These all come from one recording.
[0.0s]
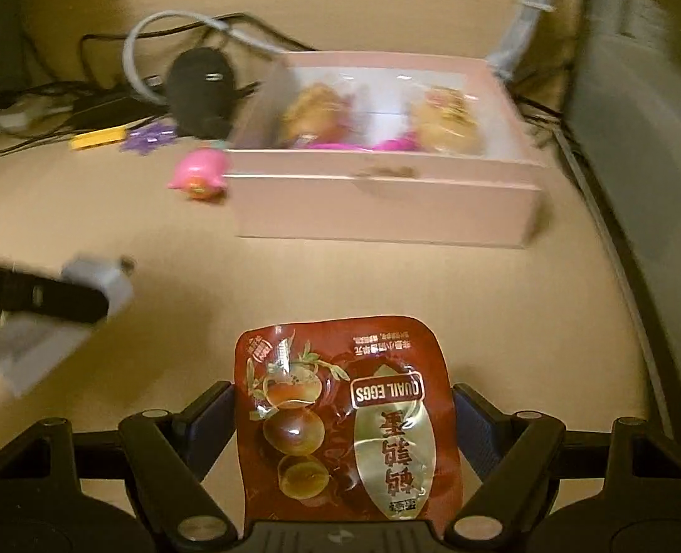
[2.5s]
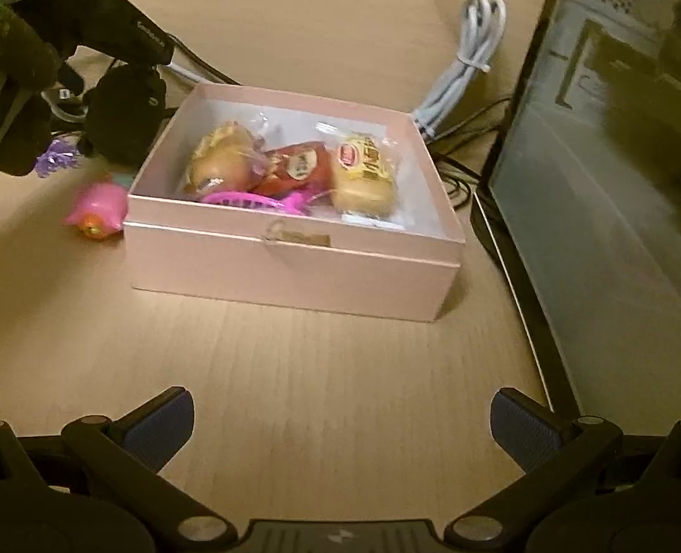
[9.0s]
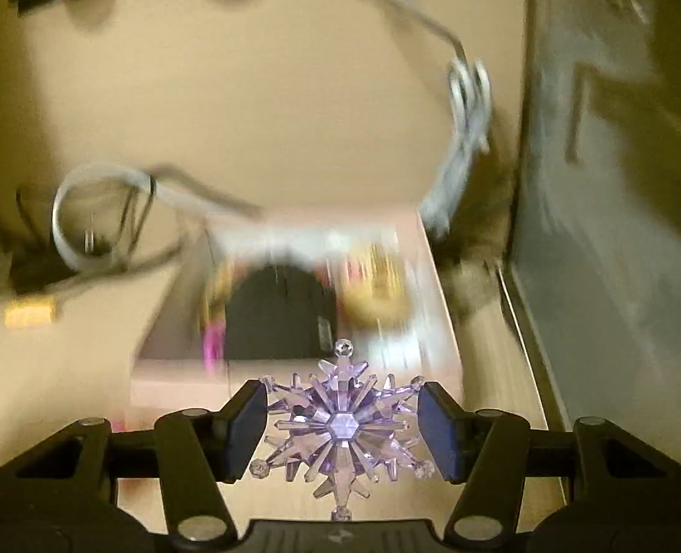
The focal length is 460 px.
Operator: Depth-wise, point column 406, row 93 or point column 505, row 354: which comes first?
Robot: point column 505, row 354
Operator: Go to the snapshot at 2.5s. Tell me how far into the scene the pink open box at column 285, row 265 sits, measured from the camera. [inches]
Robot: ~10.5 in
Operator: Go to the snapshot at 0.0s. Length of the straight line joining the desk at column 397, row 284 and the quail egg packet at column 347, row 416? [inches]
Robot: ~6.6 in
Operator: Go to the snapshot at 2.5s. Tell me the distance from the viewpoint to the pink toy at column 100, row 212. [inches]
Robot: ~11.1 in
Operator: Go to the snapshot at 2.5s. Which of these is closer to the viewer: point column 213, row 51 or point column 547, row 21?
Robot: point column 547, row 21
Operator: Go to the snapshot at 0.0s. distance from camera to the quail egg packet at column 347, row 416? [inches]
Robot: ~4.9 in
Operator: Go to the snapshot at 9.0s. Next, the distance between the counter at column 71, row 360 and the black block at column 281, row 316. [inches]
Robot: ~8.6 in
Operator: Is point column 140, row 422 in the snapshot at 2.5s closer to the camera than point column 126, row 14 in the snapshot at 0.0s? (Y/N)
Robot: Y
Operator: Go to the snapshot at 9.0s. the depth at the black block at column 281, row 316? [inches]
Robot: ~10.9 in
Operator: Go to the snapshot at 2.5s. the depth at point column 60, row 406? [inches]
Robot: ~7.8 in
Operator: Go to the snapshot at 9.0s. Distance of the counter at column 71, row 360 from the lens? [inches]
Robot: ~14.0 in
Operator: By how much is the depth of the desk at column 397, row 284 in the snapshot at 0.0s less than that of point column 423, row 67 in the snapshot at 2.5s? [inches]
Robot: 5.5 in
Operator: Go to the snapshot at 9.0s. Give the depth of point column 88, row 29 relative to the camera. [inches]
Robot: ~14.9 in
